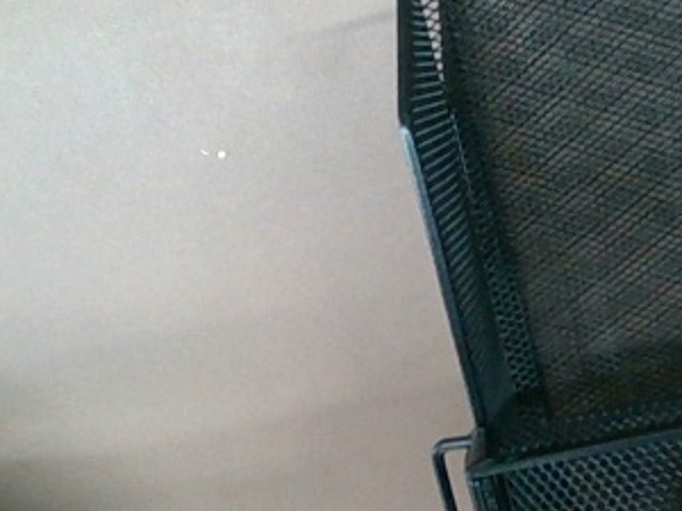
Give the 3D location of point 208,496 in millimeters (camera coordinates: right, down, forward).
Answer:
(-60, 111, 409)

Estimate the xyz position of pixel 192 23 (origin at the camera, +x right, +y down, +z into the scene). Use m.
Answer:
(-0.058, -0.091, 0.369)

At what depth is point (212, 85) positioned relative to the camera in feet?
1.22

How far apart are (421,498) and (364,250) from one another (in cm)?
11.4

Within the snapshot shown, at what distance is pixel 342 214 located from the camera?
36.8cm

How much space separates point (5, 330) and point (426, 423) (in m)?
0.19

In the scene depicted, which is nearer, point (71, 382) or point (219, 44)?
point (219, 44)

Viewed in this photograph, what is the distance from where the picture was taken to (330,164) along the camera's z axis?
1.200ft

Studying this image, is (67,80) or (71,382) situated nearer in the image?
(67,80)

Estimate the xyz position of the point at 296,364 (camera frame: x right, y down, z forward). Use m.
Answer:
(-0.018, 0.048, 0.386)

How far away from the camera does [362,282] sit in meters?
0.37

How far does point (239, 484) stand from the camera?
15.91 inches

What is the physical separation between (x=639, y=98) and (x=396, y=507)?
20.4 cm

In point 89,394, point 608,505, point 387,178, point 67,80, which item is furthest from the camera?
point 89,394

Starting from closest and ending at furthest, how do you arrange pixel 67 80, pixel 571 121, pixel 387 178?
pixel 571 121 < pixel 387 178 < pixel 67 80

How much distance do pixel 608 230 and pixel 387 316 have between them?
0.10 metres

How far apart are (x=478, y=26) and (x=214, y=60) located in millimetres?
107

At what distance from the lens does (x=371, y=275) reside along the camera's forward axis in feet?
1.22

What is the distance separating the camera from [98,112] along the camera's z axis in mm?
385

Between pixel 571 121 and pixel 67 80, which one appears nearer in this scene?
pixel 571 121

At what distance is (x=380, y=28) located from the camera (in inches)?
13.82

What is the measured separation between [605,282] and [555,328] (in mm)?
28

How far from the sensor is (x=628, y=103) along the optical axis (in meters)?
0.33
